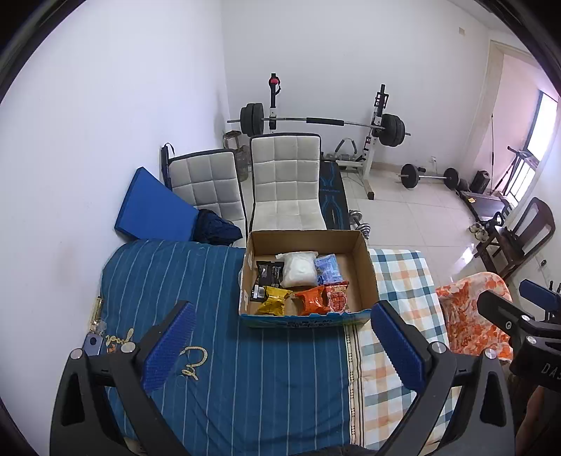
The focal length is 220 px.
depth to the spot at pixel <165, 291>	58.3cm
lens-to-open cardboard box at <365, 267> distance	57.1cm
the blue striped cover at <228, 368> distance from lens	46.1cm
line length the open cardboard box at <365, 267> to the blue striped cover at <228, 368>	45.9cm
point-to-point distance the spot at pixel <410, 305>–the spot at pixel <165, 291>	75.7cm
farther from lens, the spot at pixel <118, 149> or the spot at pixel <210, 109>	the spot at pixel <210, 109>
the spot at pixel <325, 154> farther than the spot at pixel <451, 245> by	56.8cm
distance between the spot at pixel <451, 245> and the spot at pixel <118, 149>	251.8cm
